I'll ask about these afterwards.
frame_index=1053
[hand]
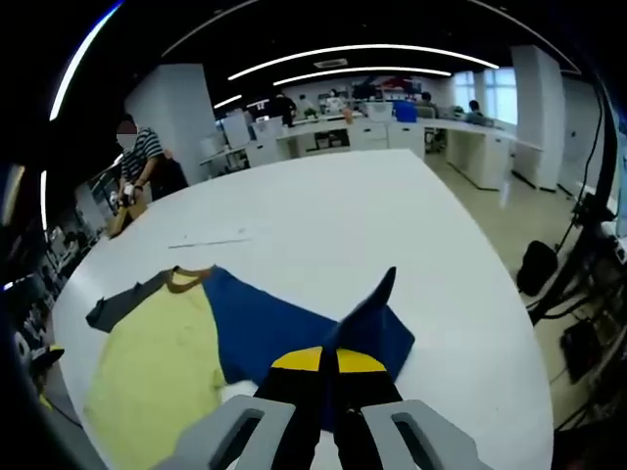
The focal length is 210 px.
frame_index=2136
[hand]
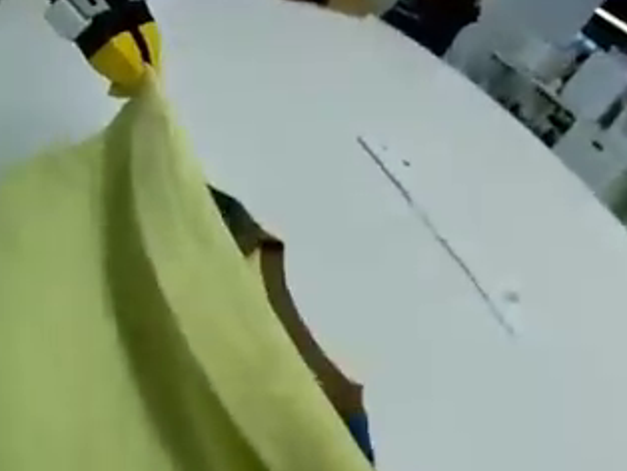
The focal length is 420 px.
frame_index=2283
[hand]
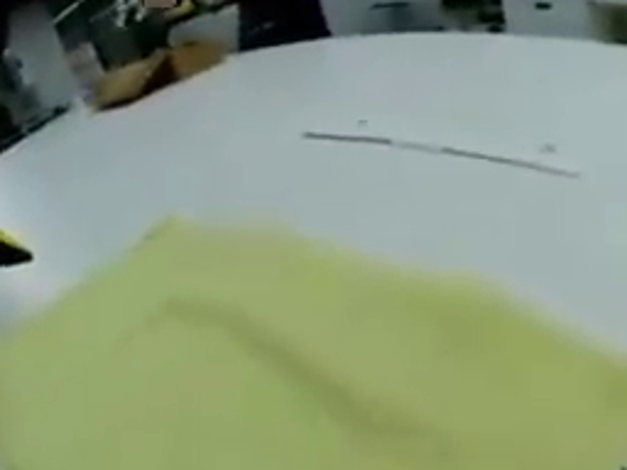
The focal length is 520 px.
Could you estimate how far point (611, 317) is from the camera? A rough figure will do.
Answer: ~216 millimetres
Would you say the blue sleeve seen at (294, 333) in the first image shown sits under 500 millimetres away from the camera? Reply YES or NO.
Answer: YES
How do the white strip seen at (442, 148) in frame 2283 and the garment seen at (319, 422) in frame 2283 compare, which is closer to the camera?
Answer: The garment
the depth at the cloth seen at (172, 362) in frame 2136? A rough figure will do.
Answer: ~178 millimetres
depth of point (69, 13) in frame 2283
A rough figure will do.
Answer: ~4662 millimetres
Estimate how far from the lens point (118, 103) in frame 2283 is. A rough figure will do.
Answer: ~1262 millimetres
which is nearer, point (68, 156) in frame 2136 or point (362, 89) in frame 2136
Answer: Point (68, 156) in frame 2136
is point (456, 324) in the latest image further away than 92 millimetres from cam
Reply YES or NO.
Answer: YES
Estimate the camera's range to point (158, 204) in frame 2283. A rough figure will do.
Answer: ~486 millimetres
